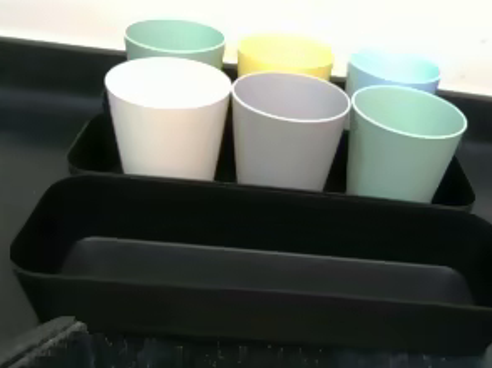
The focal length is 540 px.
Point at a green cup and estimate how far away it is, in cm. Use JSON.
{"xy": [410, 158], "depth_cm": 36.0}
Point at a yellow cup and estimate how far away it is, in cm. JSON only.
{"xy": [270, 52], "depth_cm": 47.2}
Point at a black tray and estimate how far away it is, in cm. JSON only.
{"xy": [206, 260], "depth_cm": 34.4}
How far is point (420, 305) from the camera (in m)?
0.28
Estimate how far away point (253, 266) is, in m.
0.34
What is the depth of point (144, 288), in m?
0.27
